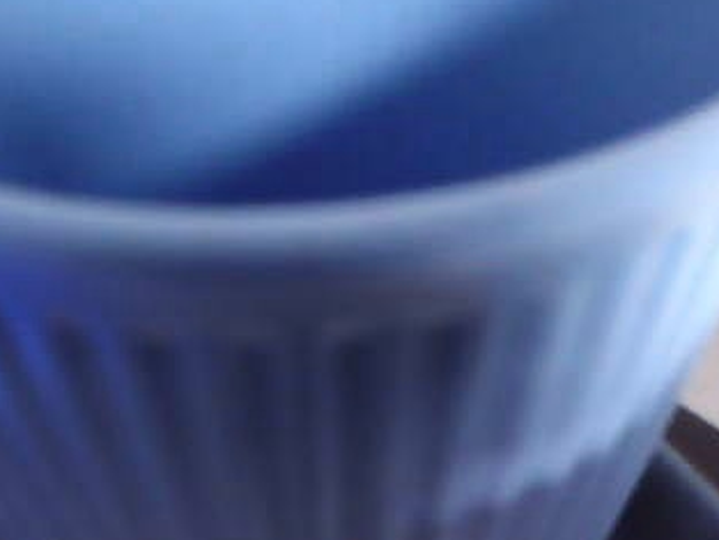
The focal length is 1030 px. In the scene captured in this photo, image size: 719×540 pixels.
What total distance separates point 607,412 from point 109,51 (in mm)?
69

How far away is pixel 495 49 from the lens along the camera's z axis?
0.112m

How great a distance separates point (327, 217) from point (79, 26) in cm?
6.8

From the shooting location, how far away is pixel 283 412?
58 mm

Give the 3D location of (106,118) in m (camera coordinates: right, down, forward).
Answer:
(-0.029, -0.017, 0.115)

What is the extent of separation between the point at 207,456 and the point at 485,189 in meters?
0.023

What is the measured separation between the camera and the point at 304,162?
0.419 ft

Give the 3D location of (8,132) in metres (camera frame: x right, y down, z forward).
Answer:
(-0.037, -0.014, 0.105)

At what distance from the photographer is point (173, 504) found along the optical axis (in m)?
0.066

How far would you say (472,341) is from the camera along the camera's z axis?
56mm

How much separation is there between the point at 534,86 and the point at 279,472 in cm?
6.1

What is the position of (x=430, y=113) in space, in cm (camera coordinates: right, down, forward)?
(0.8, -1.8, 12.0)

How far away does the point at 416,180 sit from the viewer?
125mm

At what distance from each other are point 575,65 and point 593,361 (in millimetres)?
51

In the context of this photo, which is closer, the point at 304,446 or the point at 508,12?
the point at 304,446

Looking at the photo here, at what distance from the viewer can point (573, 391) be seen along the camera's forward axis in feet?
0.208

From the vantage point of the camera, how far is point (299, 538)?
70mm

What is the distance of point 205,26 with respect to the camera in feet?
0.377

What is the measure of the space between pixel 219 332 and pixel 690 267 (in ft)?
0.091
